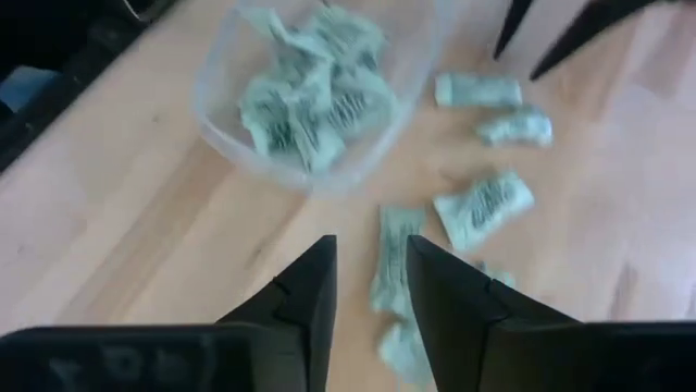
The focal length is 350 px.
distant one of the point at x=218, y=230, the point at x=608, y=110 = point at x=608, y=110
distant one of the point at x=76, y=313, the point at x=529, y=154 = point at x=529, y=154
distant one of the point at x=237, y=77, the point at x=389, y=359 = point at x=237, y=77
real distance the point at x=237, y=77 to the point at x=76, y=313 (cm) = 14.8
